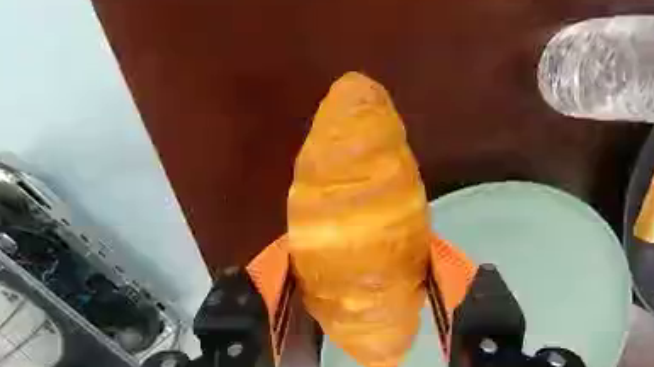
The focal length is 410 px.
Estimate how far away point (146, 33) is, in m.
0.233
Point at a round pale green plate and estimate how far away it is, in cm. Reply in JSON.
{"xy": [556, 252], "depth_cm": 32.0}
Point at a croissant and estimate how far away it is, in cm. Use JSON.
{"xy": [355, 204], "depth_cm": 16.0}
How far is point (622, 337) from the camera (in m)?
0.344
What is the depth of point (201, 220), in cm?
26.4
